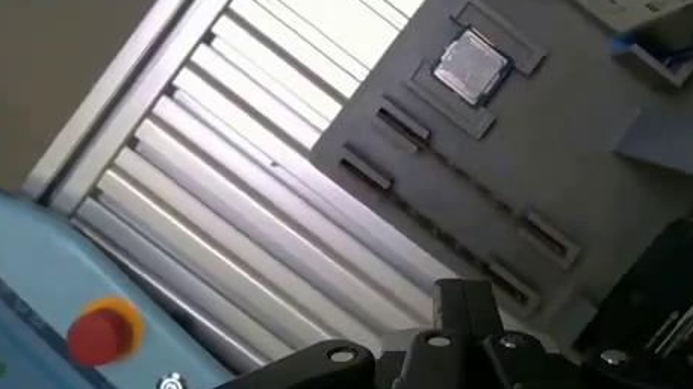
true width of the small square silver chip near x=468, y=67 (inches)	1.4
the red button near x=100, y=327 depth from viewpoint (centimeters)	31.8
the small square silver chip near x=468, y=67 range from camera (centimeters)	34.4
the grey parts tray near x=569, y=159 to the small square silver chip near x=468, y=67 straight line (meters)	0.083
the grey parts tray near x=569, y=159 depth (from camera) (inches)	14.1
